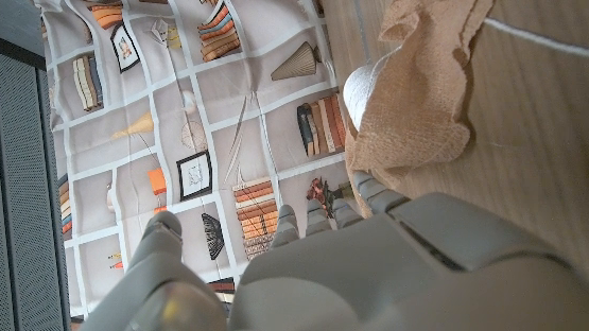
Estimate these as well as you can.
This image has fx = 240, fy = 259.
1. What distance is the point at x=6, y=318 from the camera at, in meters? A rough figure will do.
roughly 0.95 m
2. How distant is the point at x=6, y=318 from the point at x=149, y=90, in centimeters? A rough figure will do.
roughly 123 cm
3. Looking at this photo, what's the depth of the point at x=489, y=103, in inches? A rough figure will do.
roughly 5 in
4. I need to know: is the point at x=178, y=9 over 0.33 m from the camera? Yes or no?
yes
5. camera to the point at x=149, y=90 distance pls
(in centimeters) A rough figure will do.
roughly 64 cm
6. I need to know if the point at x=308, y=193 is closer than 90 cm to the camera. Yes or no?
yes
